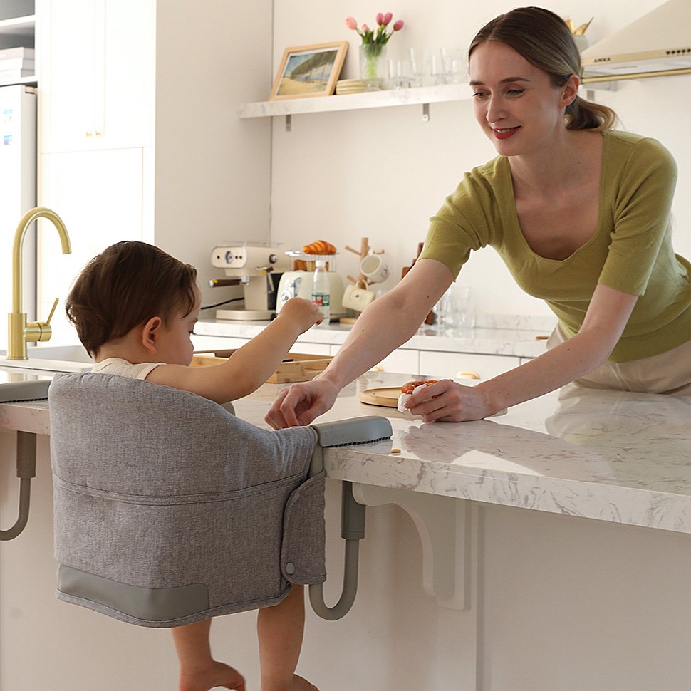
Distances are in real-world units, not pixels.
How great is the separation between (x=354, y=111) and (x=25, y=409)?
3.09 meters

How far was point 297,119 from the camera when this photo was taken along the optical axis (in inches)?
177

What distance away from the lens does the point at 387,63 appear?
4053mm

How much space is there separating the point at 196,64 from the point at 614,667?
348 centimetres

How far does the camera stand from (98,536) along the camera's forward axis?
1.20 metres

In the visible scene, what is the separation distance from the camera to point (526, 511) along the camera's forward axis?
135cm

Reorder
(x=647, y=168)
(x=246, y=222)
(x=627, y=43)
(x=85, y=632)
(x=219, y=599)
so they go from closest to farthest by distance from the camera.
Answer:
(x=219, y=599), (x=647, y=168), (x=85, y=632), (x=627, y=43), (x=246, y=222)

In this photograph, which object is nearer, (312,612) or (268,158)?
(312,612)

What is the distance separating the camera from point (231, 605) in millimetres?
1162

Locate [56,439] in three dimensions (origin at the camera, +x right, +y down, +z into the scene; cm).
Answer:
(-39, 13, 125)

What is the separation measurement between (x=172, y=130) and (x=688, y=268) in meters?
2.72

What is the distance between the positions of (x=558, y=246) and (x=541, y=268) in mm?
53

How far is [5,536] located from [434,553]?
864mm

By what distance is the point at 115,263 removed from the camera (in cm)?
133

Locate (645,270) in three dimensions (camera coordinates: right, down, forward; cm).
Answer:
(48, -12, 149)

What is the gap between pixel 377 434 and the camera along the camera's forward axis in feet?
4.18

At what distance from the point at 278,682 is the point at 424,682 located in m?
0.29

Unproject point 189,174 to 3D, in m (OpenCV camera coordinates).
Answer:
(-0.70, -0.77, 4.16)

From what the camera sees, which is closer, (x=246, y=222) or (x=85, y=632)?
(x=85, y=632)

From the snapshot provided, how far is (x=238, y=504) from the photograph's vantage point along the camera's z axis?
1143 mm

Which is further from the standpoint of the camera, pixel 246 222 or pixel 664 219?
pixel 246 222

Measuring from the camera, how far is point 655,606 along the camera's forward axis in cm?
125

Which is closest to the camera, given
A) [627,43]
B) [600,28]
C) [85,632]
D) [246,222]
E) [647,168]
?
[647,168]
